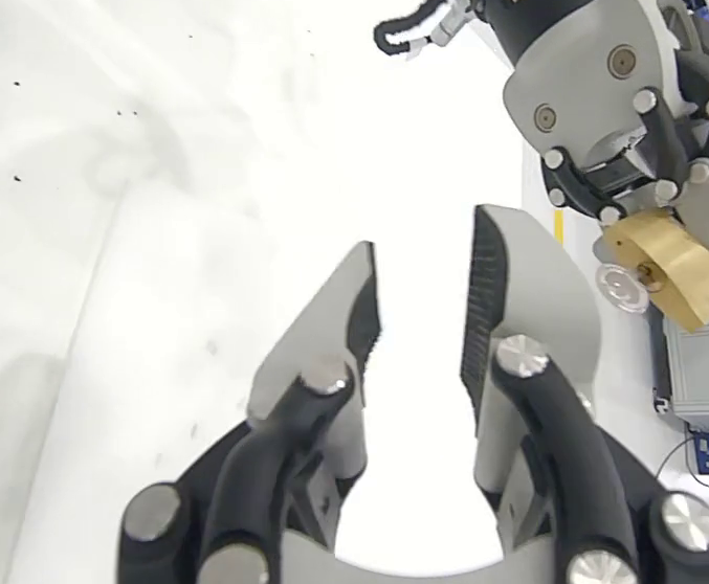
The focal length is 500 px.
distance camera to the point at (x=295, y=185): 39.0 cm
estimated depth of the point at (x=319, y=180): 40.6 cm
spatial distance the point at (x=295, y=185) to the point at (x=319, y=180): 2.5 cm
distant one of the point at (x=185, y=408), the point at (x=19, y=253): the point at (x=185, y=408)
camera depth of the point at (x=131, y=248): 30.4 cm
the point at (x=690, y=94) camera distance: 17.6 cm
depth reading for the point at (x=78, y=60): 29.8 cm
spatial distance the point at (x=690, y=94) to the point at (x=78, y=60): 33.4 cm
